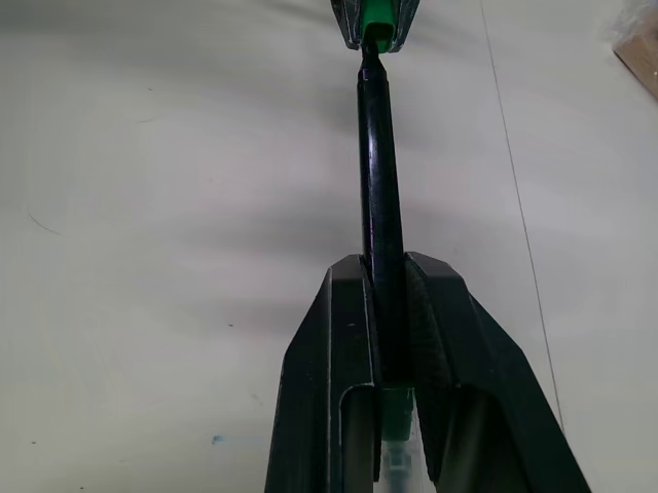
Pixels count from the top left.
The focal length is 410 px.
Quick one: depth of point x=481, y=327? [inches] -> 2.6 in
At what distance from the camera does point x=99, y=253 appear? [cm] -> 17.5 cm
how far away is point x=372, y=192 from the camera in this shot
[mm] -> 97 mm
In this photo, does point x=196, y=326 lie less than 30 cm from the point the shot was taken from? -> yep
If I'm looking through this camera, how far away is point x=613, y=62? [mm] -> 397 mm
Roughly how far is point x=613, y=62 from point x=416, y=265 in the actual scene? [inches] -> 17.8 in
